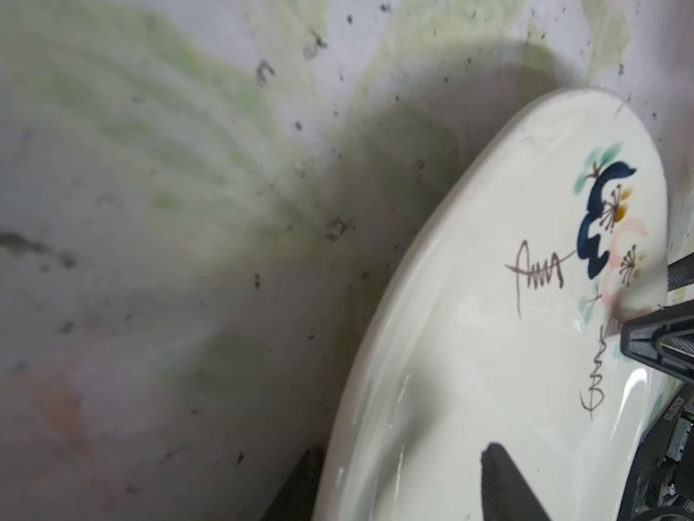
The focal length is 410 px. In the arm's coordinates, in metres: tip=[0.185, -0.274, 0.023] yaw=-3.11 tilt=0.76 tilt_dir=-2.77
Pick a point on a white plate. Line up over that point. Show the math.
White plate: pixel (490, 359)
Spot straight below the gripper: (393, 467)
Gap right in the image: about 0.040 m
Gap up in the image: about 0.010 m
Image right, in the arm's axes = (cos(yaw), sin(yaw)) = (cos(-3.11), sin(-3.11)) = (-1.000, -0.032)
Image up, in the arm's axes = (-sin(yaw), cos(yaw)) = (0.032, -1.000)
Move = gap right * image right + gap up * image up = 0.040 * (-1.000, -0.032) + 0.010 * (0.032, -1.000) = (-0.040, -0.011) m
New position = tip + move = (0.185, -0.274) + (-0.040, -0.011) = (0.145, -0.285) m
Distance to move = sqrt((-0.040)^2 + (-0.011)^2) = 0.041 m
Lined up before the move (within 0.02 m)? 0.041 >= 0.02, so no
